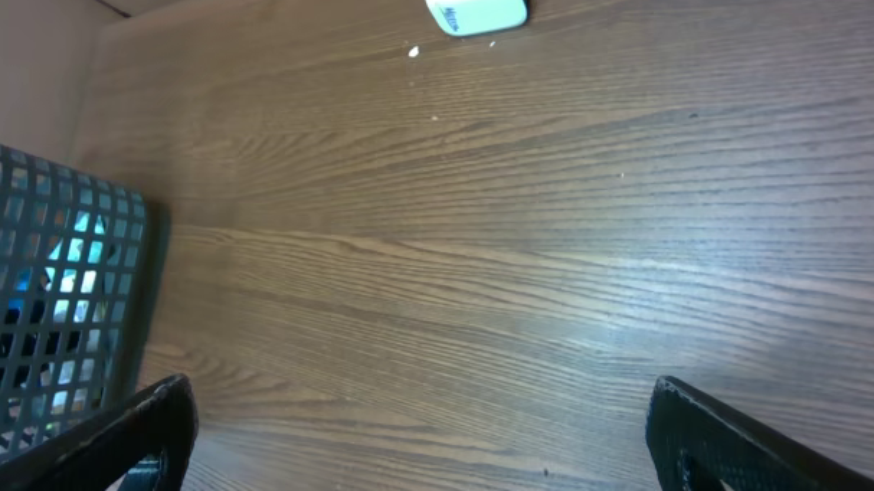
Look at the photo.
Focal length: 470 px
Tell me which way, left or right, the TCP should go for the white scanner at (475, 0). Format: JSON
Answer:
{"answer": "right"}
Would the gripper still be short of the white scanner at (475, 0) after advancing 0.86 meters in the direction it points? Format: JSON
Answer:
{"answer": false}
